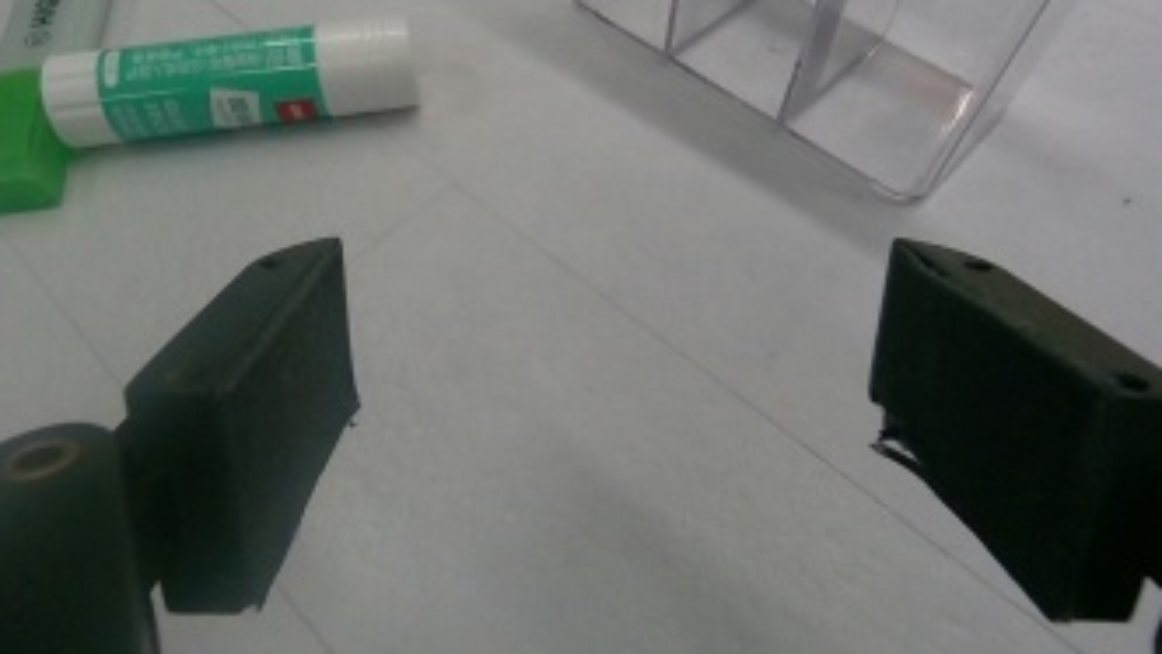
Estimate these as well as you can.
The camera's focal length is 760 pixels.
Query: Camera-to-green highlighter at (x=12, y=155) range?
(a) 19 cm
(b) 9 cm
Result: a
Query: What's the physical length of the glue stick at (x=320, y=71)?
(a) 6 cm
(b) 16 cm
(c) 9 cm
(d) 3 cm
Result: c
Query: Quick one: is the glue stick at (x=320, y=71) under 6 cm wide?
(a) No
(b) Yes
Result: b
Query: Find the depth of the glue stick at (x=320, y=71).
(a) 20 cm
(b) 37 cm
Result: a
